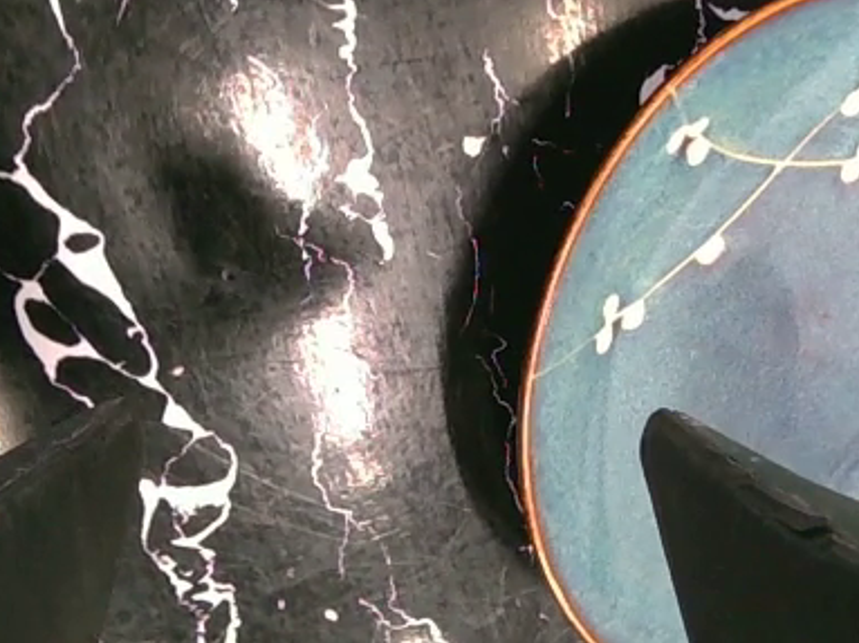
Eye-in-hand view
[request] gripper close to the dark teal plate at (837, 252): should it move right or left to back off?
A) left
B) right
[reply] A
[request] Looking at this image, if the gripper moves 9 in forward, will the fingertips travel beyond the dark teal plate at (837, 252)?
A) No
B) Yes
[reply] B
